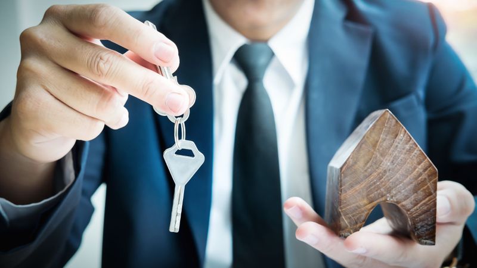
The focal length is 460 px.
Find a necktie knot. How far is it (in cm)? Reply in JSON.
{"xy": [254, 60], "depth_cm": 46.1}
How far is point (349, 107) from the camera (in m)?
0.454
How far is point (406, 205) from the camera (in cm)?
29.4
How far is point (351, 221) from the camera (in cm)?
29.5
